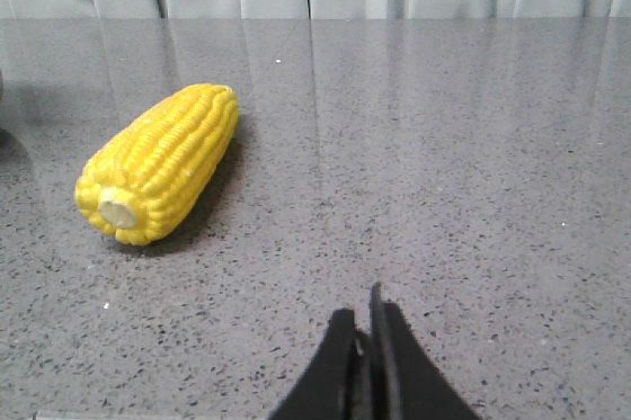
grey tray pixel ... not in frame
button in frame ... NO
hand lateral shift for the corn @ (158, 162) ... left: 9.8 cm
